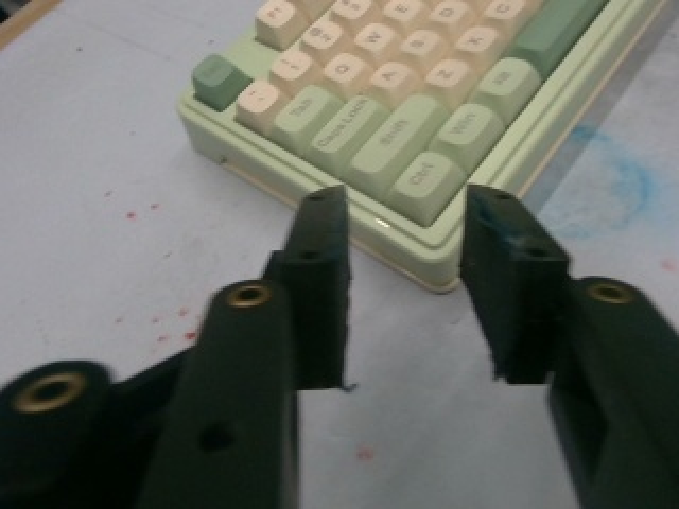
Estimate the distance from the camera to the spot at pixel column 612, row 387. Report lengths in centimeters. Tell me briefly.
It's about 5.9 cm away.
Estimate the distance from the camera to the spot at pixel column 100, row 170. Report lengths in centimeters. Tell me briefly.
It's about 24.6 cm away.
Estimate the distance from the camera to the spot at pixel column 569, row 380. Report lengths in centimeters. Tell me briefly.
It's about 7.4 cm away.
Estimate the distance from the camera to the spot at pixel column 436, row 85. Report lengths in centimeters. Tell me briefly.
It's about 15.8 cm away.
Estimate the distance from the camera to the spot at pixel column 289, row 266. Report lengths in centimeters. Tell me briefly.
It's about 8.2 cm away.
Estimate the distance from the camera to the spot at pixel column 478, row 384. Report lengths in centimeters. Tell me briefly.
It's about 13.5 cm away.
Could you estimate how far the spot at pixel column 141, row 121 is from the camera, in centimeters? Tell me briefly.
25.7 cm, roughly.
